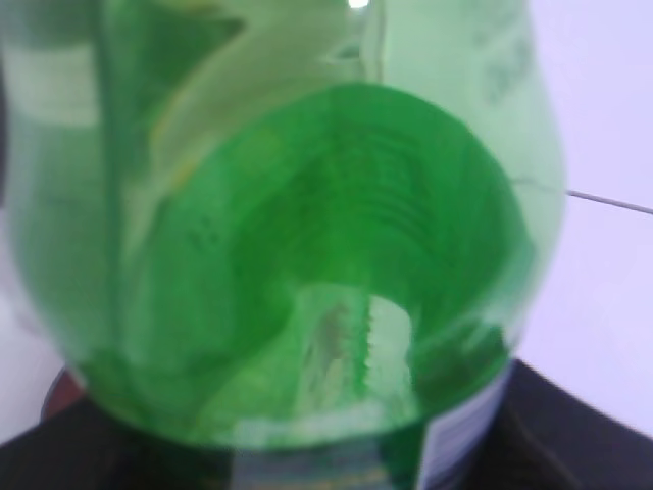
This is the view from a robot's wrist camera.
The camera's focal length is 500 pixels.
Query: Depth reading at point 514,471? In inches, please.
Result: 2 in
Query: Find the distance between point 501,399 and point 80,459. In inches, please.
Result: 2 in
Query: How far is point 60,473 away from point 514,471? In inches, please.
Result: 2 in
Query: camera to point 501,399 distance pls
In inches, please.
Result: 3 in
Query: How far away from the viewer does point 60,473 sit? In inches, please.
Result: 2 in
